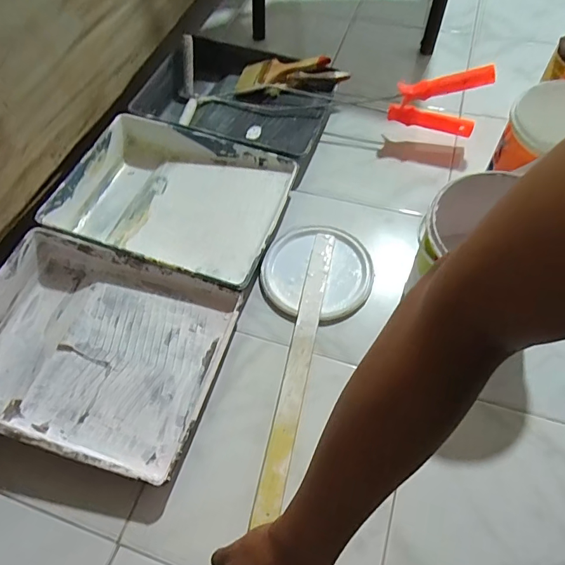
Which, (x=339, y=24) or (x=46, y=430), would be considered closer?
(x=46, y=430)

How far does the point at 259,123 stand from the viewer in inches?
33.48

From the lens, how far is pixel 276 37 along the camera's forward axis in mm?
1135

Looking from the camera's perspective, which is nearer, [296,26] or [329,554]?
[329,554]

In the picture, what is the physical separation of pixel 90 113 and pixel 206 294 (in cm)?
41.9

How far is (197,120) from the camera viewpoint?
0.933m

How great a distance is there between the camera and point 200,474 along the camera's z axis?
539mm

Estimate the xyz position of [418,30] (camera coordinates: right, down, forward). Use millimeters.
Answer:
(335, -623, 1051)

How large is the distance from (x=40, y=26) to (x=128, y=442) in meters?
0.620

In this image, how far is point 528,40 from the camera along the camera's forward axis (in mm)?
1014

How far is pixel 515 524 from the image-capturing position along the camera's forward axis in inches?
19.47

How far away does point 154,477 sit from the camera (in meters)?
0.518

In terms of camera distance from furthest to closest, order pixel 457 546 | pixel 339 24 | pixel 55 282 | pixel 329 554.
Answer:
pixel 339 24 → pixel 55 282 → pixel 457 546 → pixel 329 554

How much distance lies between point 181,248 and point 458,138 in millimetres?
558

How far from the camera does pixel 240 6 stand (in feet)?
3.651

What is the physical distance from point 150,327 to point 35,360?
0.608ft

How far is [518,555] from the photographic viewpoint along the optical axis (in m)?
0.481

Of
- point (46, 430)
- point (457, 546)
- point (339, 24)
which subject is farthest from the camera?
point (339, 24)

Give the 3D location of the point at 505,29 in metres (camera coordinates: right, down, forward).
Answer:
(0.519, -0.589, 0.991)

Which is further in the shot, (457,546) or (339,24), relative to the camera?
(339,24)

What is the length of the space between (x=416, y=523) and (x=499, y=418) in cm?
17.0

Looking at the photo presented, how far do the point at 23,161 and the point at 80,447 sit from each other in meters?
0.427

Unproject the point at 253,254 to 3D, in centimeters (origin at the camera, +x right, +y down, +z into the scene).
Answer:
(-4.6, -4.5, 68.4)
